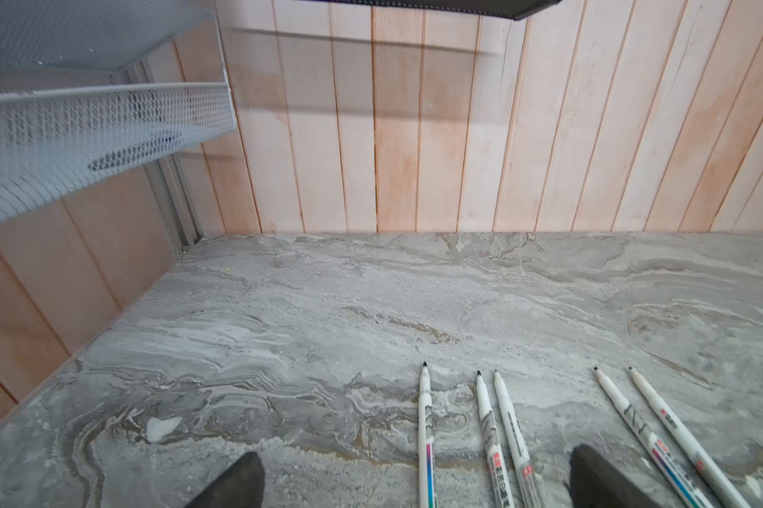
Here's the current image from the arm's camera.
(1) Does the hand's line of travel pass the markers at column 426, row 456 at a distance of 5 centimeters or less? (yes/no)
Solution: no
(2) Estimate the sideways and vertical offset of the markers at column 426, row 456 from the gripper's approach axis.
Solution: 0.6 centimeters right; 8.6 centimeters down
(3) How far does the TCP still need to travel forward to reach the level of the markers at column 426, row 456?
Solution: 6.3 centimeters
